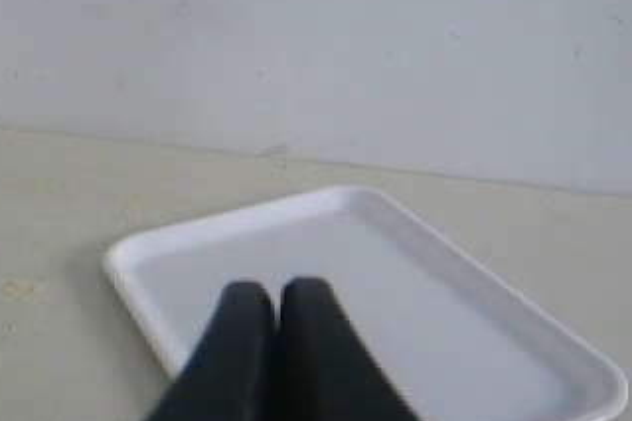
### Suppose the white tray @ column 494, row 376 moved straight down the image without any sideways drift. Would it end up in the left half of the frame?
No.

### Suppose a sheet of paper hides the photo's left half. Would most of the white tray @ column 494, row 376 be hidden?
No.

